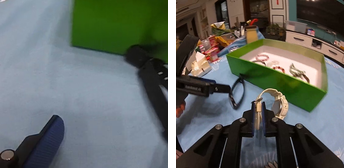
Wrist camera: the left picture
1. Tell me the distance from the camera to point <47, 17>. Roughly is fine. Answer in a sentence.
Point <47, 17> lies at roughly 17 cm from the camera.
2. In this image, which is closer: point <67, 90> or the green box at <163, 24>? Answer in a sentence.
Out of point <67, 90> and the green box at <163, 24>, closest to the camera is the green box at <163, 24>.
3. What is the distance between the camera and point <66, 117>? Roughly is fine. Answer in a sentence.
The photo places point <66, 117> at a depth of 14 cm.
4. Which has more distance from the camera: point <56, 124> or point <37, 42>? Answer in a sentence.
Of point <37, 42> and point <56, 124>, the one sitting further away is point <37, 42>.
5. Compute the depth of point <31, 131> in camera coordinates. Roughly is fine. Answer in a sentence.
Looking through the camera, point <31, 131> is about 13 cm away.
6. Depth estimate for point <113, 100>, please. Roughly is fine. Answer in a sentence.
The distance from the camera to point <113, 100> comes out to 14 cm.
7. Measure how far point <31, 131> and the green box at <163, 24> are from each other. Roughly is fine. Answer in a sentence.
As the crow flies, point <31, 131> to the green box at <163, 24> is 12 cm.
